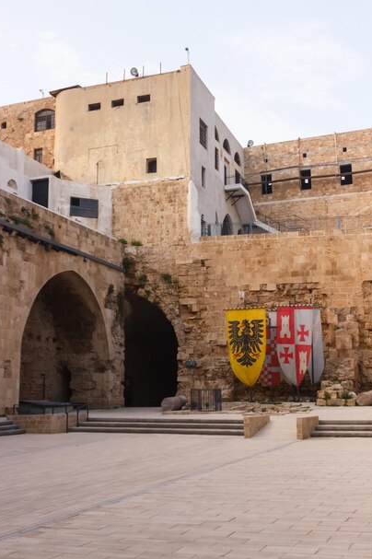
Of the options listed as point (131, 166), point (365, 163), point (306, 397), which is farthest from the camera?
point (365, 163)

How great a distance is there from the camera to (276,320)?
19.4 meters

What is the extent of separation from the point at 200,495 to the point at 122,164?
18925 mm

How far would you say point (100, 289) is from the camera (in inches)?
763

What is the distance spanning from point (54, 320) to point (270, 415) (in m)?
8.20

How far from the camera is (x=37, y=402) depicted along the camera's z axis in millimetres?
14215

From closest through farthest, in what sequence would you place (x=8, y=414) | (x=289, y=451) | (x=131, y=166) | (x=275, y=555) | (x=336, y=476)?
(x=275, y=555) < (x=336, y=476) < (x=289, y=451) < (x=8, y=414) < (x=131, y=166)

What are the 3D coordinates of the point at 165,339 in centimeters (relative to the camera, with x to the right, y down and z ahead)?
(-88, 253, 2689)

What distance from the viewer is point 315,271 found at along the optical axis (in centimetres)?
2012

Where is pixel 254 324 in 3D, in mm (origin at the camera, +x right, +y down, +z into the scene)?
(2055, 1352, 19027)

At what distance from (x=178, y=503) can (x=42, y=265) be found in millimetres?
11759

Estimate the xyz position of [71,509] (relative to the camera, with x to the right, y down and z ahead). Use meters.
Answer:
(-0.95, 1.90, 5.24)

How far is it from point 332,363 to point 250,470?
1246cm

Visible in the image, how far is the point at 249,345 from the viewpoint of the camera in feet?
62.3

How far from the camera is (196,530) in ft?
14.5

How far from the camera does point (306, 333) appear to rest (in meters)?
19.0

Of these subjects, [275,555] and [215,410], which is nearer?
[275,555]

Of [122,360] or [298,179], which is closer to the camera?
[122,360]

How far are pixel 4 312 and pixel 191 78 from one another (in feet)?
41.5

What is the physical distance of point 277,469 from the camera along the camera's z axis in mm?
7494

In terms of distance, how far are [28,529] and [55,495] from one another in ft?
4.60

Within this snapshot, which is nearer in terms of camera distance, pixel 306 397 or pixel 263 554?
pixel 263 554

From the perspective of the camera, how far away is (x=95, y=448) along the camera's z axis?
396 inches
